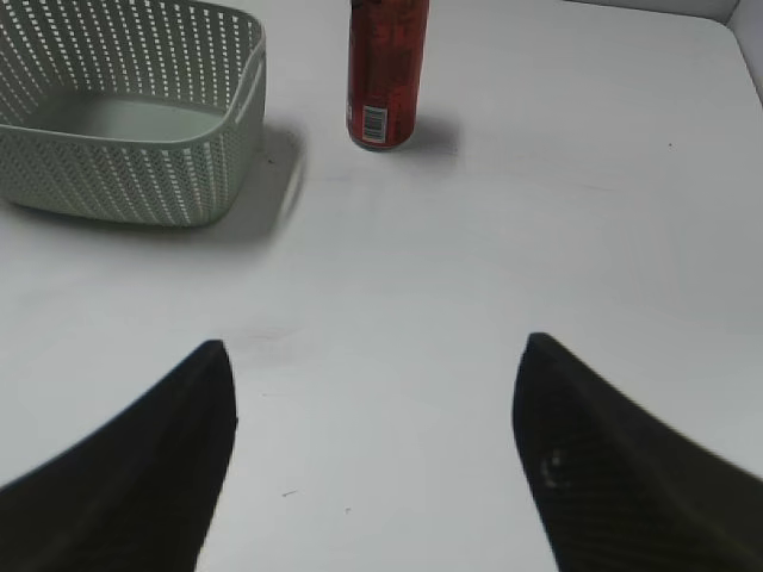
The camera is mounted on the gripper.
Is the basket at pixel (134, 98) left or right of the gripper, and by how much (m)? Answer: 0.190 meters left
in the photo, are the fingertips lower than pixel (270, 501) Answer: no
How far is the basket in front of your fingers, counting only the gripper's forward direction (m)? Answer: roughly 0.395 meters
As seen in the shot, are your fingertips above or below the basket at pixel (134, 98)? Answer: below
